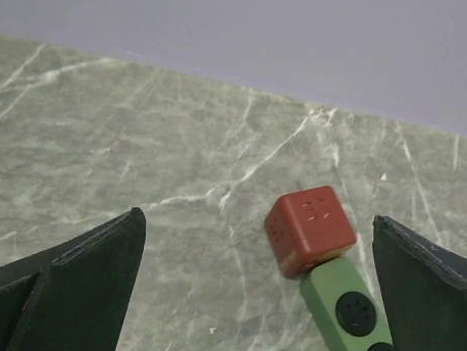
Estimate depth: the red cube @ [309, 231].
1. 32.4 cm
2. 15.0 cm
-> 1
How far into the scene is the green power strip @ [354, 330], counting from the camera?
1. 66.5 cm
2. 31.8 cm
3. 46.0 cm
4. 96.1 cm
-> 2
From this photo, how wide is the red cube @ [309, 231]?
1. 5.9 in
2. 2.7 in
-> 2
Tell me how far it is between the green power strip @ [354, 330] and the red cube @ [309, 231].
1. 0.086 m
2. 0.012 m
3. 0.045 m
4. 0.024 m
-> 1
